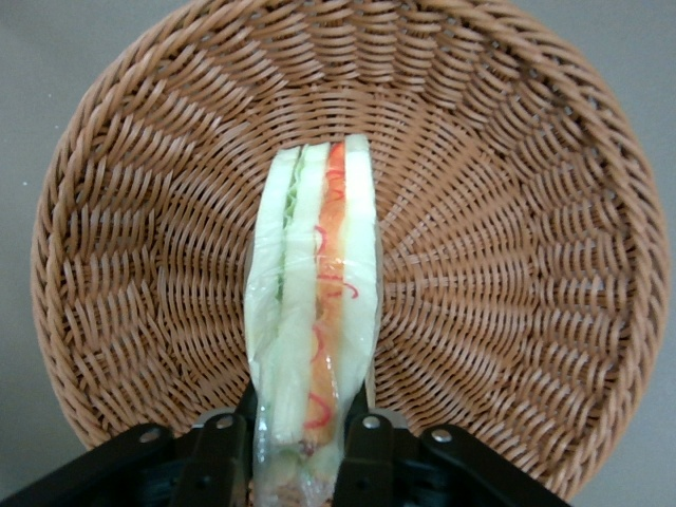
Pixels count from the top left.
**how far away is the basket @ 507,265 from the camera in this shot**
Maybe 22.3cm.

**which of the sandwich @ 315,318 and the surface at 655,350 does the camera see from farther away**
Farther: the surface at 655,350

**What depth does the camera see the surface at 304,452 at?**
The depth is 12.7cm.

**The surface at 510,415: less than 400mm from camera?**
yes

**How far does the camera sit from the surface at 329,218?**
Looks like 15.7cm.

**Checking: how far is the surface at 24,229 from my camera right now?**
About 24.1cm.

